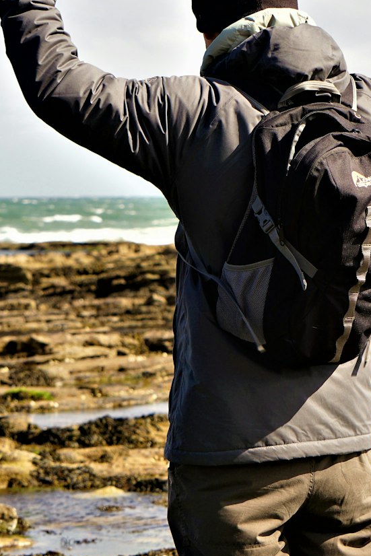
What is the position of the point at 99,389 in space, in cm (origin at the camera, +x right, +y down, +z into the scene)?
(-117, 153, 1467)

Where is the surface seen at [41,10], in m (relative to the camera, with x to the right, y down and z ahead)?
(-0.37, -0.69, 2.76)

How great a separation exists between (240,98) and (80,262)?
3579cm

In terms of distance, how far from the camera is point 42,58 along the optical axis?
266 centimetres

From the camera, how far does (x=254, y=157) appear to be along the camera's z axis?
259cm

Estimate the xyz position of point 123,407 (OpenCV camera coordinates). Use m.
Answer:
(-0.77, 1.61, 13.30)

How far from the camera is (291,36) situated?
269 cm

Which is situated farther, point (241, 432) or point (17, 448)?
point (17, 448)

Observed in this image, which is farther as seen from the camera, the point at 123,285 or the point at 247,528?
the point at 123,285

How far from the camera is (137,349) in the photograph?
60.6 feet

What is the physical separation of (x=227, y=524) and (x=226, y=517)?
17mm

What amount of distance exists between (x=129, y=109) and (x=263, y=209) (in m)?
0.42

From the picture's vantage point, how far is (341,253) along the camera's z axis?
8.22 ft

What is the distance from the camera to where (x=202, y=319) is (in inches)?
107

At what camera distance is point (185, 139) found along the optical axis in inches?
106

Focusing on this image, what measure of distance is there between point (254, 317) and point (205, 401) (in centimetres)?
27

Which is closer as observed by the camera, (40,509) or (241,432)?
(241,432)

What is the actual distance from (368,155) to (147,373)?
43.6 ft

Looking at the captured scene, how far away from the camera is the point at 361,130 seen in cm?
265

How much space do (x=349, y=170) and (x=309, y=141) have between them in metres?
0.12

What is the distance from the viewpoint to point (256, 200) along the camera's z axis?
2603mm

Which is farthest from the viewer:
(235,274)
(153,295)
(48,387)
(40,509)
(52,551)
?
(153,295)

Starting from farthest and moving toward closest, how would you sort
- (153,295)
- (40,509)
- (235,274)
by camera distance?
1. (153,295)
2. (40,509)
3. (235,274)
